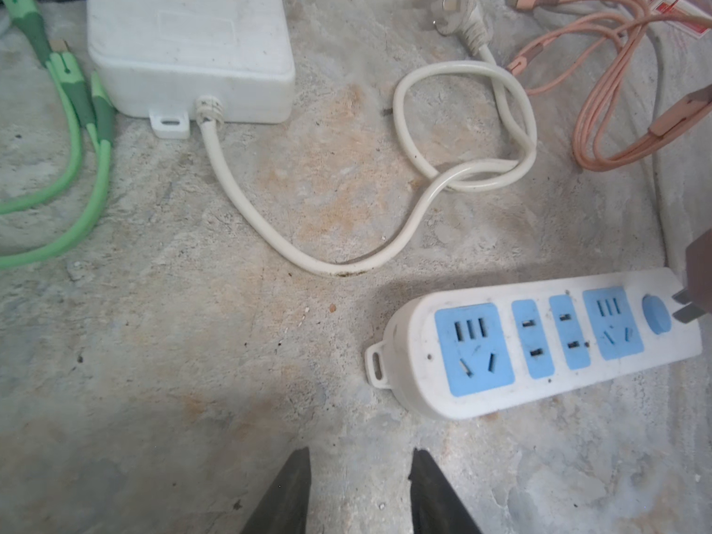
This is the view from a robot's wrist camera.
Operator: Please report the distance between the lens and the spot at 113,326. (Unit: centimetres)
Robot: 12.3 centimetres.
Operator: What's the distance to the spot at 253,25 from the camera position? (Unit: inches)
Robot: 5.8 inches.
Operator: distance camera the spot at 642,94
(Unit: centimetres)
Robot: 30.1 centimetres.
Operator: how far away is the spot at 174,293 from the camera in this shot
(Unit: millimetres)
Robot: 133 millimetres.
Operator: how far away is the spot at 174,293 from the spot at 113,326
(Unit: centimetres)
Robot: 2.4 centimetres.
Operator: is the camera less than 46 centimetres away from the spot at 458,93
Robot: Yes.
